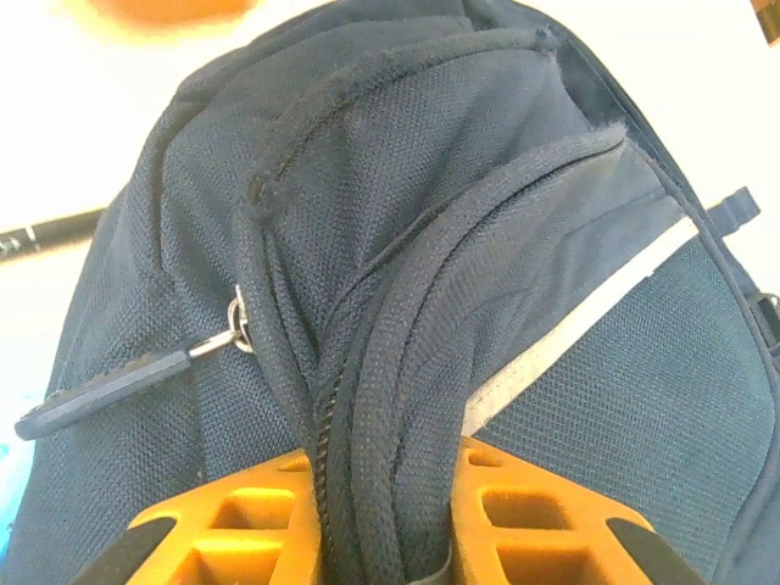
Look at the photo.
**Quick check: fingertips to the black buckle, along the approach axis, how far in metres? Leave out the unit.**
0.160

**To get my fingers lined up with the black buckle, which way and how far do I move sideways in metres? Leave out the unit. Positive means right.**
0.201

